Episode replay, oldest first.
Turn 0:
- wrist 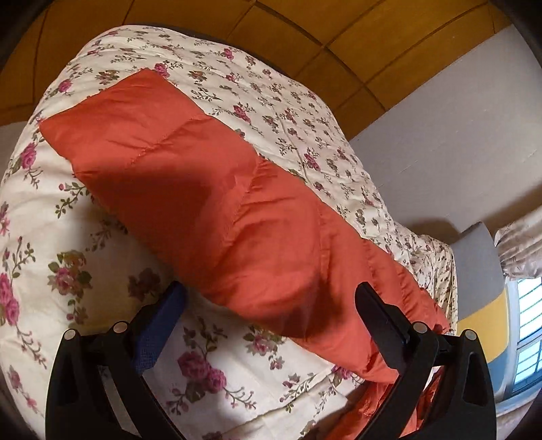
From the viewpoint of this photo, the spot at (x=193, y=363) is 9.2 centimetres away.
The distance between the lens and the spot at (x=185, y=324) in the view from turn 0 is 10.1 centimetres.
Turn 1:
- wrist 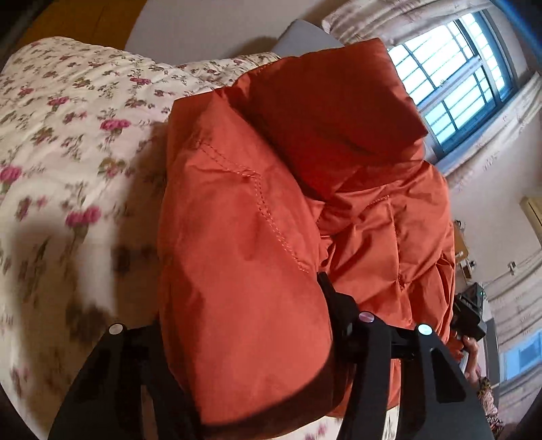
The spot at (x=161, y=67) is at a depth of 23.1 centimetres.
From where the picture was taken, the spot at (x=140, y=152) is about 14.7 centimetres away.
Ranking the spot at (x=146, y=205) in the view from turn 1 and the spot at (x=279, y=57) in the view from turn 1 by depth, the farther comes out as the spot at (x=279, y=57) in the view from turn 1.
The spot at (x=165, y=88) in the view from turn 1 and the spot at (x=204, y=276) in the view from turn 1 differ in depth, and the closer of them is the spot at (x=204, y=276) in the view from turn 1.
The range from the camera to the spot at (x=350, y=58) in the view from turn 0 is 71.8 centimetres.
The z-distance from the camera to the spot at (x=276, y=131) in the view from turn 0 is 27.0 centimetres.
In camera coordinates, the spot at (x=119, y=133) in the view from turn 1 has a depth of 14.1 centimetres.
